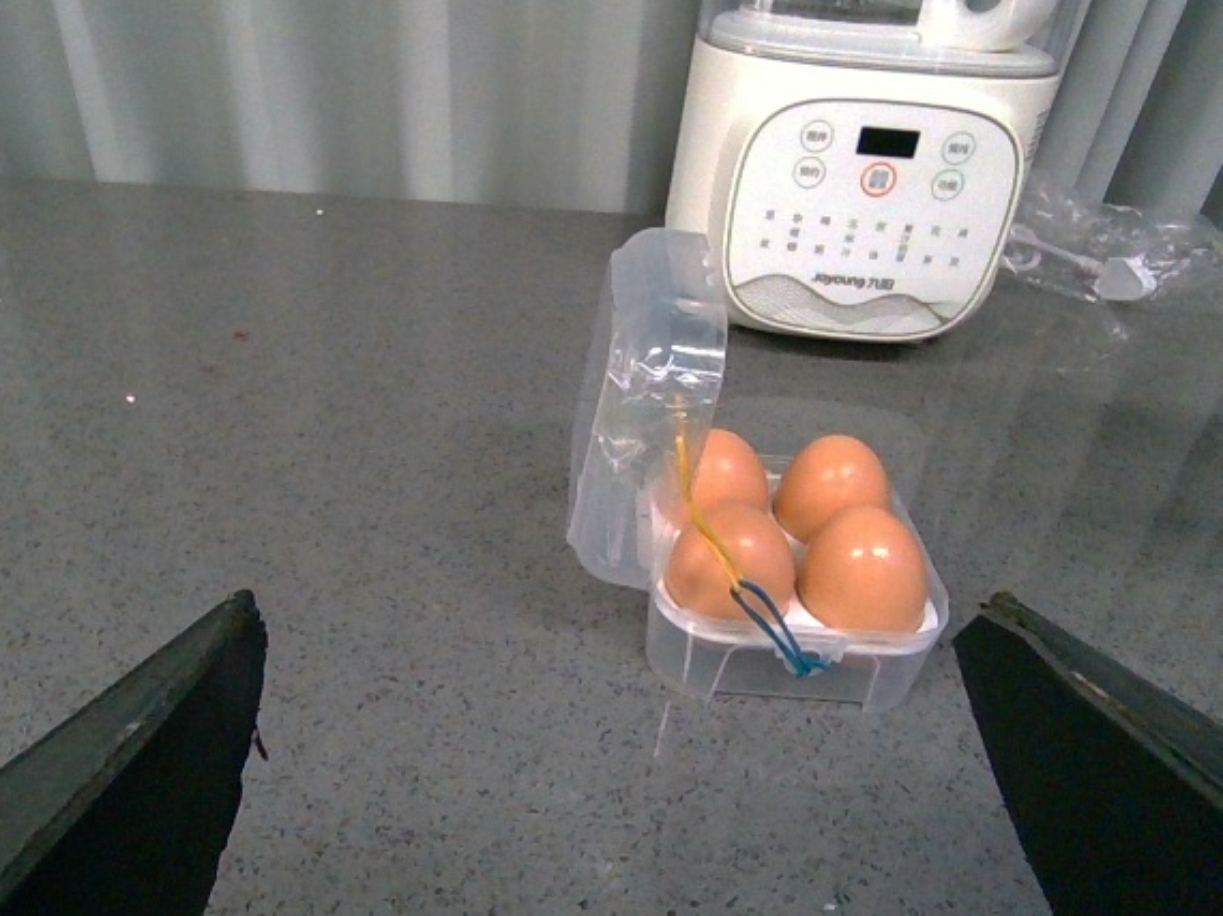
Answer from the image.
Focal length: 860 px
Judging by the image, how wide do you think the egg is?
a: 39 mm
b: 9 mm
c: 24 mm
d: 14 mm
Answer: a
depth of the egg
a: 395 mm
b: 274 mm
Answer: b
